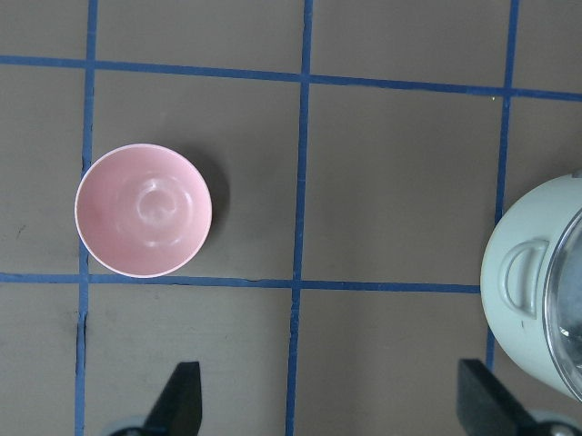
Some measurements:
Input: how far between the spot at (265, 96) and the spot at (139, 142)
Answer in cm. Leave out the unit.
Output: 15.1
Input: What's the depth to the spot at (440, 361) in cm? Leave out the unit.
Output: 50.6
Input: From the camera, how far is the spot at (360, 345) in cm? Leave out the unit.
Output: 49.9
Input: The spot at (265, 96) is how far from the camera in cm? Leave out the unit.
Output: 48.2
